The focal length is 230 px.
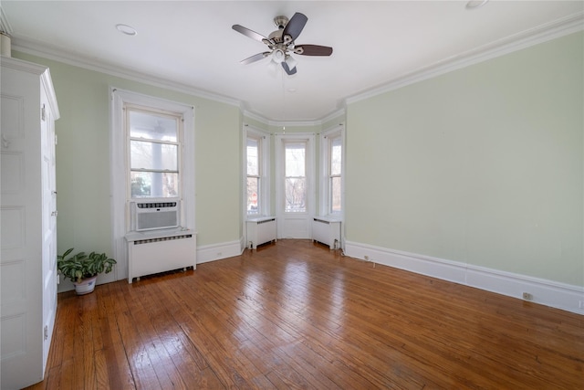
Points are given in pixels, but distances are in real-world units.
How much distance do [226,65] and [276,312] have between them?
10.4 feet

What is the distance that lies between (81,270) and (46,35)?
2.66 m

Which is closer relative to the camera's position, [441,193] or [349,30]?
[349,30]

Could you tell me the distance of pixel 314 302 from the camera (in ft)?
8.51

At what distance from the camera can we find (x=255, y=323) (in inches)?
86.2

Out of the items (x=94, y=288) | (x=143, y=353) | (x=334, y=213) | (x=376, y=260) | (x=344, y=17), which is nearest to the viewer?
(x=143, y=353)

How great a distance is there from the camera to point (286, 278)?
10.9 ft

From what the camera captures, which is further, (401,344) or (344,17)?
(344,17)

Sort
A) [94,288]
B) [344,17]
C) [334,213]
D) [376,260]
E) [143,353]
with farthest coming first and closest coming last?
[334,213] > [376,260] > [94,288] > [344,17] > [143,353]

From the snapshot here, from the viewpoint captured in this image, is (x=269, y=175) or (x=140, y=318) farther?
(x=269, y=175)

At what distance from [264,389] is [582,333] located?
279 centimetres

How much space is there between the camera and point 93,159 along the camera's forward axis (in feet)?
10.0

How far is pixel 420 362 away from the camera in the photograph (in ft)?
5.56

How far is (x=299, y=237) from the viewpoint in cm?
579

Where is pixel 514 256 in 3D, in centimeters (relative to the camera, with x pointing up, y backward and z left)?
(-72, -270, -262)

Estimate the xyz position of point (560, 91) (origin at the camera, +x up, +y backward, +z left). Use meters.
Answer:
(1.08, -2.40, -2.80)

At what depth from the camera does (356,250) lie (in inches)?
167

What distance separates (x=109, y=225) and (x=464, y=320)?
4.39 meters

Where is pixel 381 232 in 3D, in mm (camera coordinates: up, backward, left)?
(-634, -3891, -1523)

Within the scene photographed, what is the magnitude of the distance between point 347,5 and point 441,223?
9.54ft

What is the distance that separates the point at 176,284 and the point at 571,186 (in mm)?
4692

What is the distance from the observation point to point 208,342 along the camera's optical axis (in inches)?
76.0

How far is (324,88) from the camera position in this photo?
386 cm
